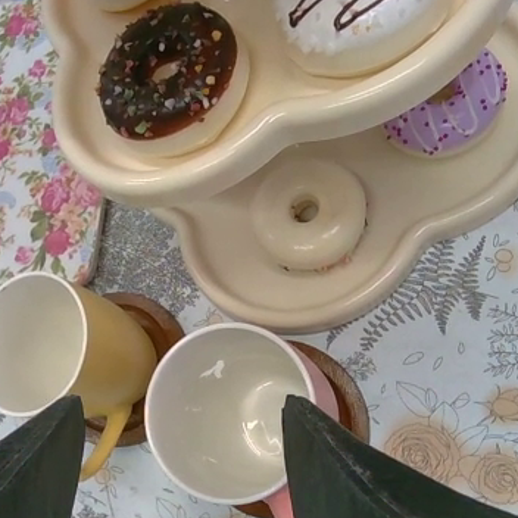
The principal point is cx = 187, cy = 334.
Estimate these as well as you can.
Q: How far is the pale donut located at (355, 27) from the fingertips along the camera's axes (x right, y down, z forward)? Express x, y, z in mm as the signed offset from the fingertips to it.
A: [62, -130, 57]
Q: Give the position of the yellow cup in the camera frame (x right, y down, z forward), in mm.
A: [-87, 5, 367]
